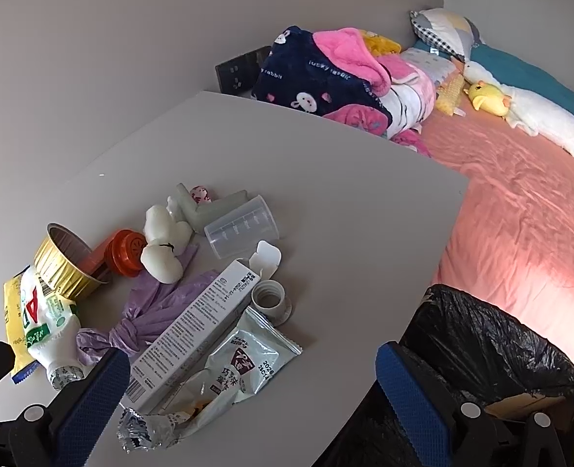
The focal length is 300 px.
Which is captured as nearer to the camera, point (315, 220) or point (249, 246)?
point (249, 246)

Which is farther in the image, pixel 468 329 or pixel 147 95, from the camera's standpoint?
pixel 147 95

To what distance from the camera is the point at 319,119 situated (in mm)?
417

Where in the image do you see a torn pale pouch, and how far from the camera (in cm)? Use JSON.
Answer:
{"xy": [237, 370], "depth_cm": 18.9}

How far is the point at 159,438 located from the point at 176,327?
3.22 inches

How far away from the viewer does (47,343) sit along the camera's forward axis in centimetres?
17.2

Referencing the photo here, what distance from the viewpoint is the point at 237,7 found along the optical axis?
1.577 feet

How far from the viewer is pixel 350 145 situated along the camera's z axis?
0.371 m

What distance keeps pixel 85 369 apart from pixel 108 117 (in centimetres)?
39.5

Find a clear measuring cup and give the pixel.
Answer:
[243, 228]

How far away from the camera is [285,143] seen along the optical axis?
1.243ft

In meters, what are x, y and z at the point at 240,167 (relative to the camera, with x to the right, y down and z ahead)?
(-0.055, -0.079, 0.351)

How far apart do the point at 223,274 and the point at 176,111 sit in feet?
1.284

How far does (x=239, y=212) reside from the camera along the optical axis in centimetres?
25.2

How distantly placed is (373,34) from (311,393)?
93.6 centimetres

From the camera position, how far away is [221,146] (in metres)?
0.385

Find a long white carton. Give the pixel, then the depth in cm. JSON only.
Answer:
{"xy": [189, 335], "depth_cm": 19.1}

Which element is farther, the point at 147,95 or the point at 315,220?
the point at 147,95

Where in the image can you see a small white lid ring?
(268,296)

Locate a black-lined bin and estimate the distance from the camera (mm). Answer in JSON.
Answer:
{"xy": [490, 366], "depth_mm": 318}

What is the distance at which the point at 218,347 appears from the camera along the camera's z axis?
0.640ft

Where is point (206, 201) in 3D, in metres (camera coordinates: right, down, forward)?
(-0.078, -0.032, 0.285)

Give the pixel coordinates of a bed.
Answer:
[544,209]
